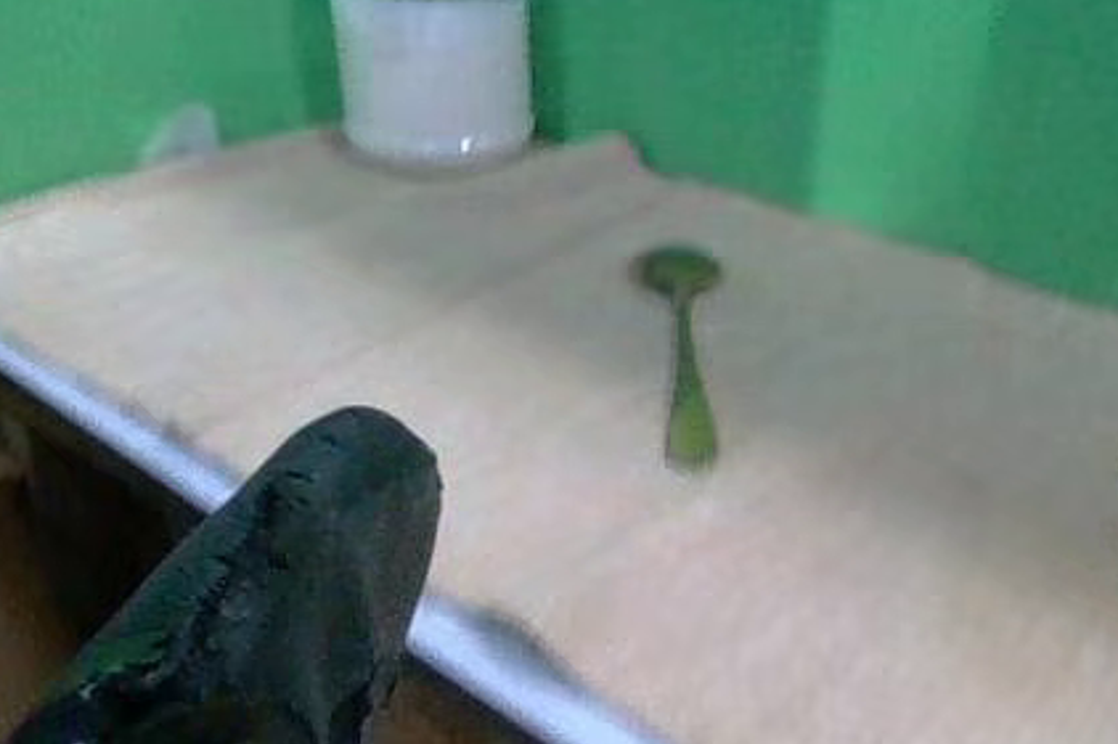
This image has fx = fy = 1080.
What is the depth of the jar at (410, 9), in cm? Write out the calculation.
True span ≈ 10.2 cm
Edge pixels: (332, 13), (525, 4)
Apparent span = √((525 - 332)² + (13 - 4)²) = 193 px
Distance from the camera = focal length · true span / apparent span = 1080 · 10.2 / 193 = 57.1 cm
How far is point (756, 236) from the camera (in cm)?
54.2
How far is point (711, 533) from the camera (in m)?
0.339
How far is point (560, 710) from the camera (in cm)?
26.7
